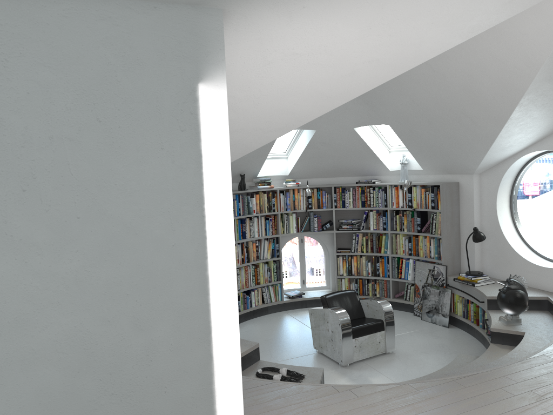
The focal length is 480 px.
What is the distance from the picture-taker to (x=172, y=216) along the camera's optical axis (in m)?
2.54

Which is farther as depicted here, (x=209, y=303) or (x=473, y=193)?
(x=473, y=193)

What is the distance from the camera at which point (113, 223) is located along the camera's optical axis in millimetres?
2424

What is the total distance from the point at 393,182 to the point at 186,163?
591 cm

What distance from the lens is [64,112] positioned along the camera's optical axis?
2.32m

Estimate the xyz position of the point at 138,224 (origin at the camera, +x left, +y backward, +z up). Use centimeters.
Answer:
(71, -247, -16)

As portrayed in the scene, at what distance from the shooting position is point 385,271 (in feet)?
25.7

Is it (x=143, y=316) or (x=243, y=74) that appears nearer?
(x=143, y=316)

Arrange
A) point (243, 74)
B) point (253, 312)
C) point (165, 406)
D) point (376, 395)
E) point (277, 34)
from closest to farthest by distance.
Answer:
point (165, 406), point (277, 34), point (243, 74), point (376, 395), point (253, 312)

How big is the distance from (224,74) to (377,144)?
526 centimetres

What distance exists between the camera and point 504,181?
21.6ft

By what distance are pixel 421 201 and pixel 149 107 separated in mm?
5684

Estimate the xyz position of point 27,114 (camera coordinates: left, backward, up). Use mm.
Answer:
(1173, -2252, 371)

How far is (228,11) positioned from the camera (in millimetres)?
2644

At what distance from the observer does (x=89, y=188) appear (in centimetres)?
237

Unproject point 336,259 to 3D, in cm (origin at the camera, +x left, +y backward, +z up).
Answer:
(-100, -806, -112)

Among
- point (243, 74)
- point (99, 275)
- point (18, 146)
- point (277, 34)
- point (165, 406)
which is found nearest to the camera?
point (18, 146)

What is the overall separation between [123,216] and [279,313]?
18.9 ft

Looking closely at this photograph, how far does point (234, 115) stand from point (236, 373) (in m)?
1.95

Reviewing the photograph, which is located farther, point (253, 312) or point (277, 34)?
point (253, 312)

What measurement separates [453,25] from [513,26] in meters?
0.92

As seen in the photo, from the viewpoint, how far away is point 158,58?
2.48m

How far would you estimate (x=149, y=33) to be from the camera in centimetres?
246
